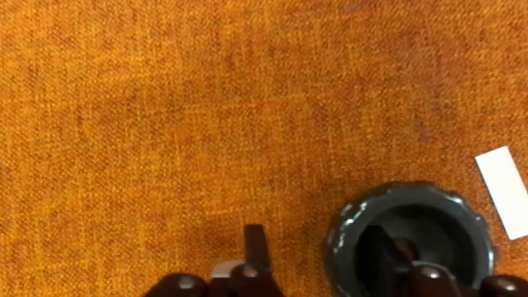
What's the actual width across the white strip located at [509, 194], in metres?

0.014m

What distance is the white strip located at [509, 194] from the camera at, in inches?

6.8in

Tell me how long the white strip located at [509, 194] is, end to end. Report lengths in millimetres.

37mm

